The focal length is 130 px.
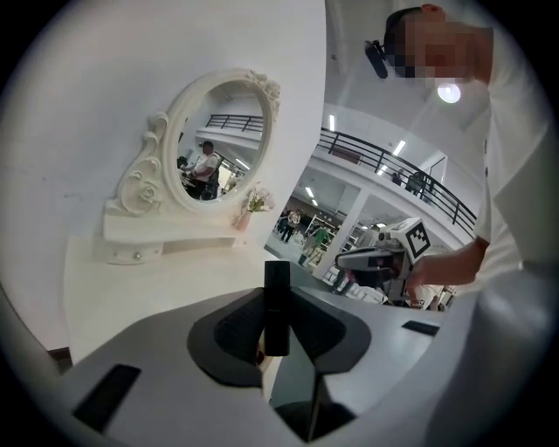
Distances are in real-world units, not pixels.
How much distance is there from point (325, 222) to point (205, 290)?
15.784 feet

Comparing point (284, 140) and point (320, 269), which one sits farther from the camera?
point (320, 269)

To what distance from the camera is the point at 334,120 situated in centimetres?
388.2

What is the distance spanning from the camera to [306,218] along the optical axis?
5.16 meters

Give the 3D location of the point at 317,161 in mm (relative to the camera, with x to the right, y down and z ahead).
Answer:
(1089, -1738, 3324)

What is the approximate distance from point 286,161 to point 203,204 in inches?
29.11

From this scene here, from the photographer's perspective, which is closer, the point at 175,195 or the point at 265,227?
the point at 175,195

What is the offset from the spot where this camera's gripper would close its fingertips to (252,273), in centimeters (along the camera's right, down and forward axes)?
(-12.6, 18.1, 49.0)

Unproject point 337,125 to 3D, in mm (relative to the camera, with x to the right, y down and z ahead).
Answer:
(2167, -3598, 3876)

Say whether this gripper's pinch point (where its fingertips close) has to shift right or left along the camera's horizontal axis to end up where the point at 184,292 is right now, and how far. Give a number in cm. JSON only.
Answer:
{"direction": "left", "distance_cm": 27.6}

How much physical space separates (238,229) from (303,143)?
97.1 centimetres

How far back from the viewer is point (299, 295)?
0.09m

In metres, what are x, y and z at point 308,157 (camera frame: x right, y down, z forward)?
(0.360, -0.776, 1.411)

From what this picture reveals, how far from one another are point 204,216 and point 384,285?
0.69 m

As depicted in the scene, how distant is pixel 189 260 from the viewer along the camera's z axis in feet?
1.45

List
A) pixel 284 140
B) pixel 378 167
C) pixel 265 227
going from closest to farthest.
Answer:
pixel 284 140 → pixel 265 227 → pixel 378 167

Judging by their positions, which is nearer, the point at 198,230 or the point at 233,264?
the point at 198,230

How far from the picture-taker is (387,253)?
21.3 centimetres

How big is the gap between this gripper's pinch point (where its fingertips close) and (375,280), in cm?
25.0

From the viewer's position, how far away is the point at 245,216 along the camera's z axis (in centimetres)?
76.0

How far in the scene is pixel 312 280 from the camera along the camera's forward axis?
287.6 centimetres

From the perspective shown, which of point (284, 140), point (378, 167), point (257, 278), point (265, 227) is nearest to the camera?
point (257, 278)

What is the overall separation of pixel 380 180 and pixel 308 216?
291.4 centimetres

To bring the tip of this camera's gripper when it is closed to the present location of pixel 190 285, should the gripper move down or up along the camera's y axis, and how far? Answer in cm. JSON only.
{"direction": "down", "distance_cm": 13.6}

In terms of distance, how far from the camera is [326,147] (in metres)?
3.46

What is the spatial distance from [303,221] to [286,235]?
0.91 meters

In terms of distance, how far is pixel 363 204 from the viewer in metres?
2.76
